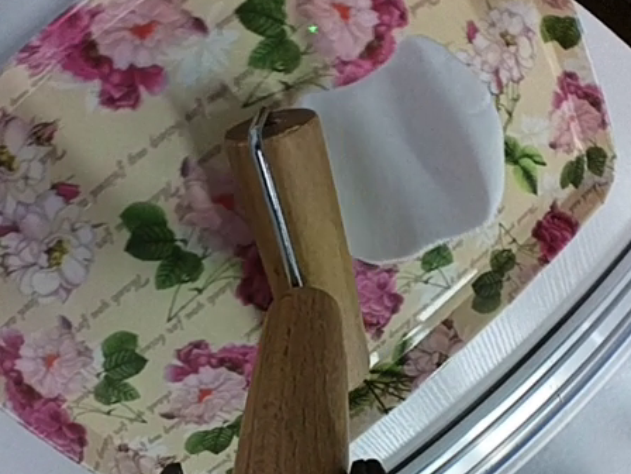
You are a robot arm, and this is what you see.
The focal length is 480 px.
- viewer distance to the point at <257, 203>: 0.138 metres.
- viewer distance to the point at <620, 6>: 0.151 metres.
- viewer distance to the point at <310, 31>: 0.158 metres.
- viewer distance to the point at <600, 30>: 0.215 metres.
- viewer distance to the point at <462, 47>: 0.183 metres.
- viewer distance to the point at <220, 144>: 0.160 metres.
